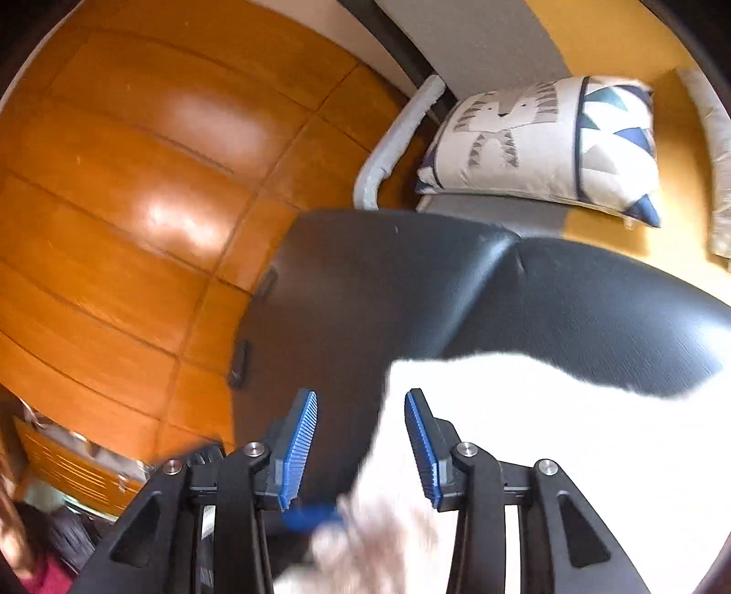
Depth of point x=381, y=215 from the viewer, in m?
about 0.438 m

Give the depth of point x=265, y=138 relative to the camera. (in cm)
about 76.0 cm

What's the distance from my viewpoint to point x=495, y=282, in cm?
about 22.2 cm

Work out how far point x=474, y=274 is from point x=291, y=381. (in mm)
about 330 mm

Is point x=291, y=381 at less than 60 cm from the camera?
yes

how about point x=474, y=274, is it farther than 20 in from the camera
no

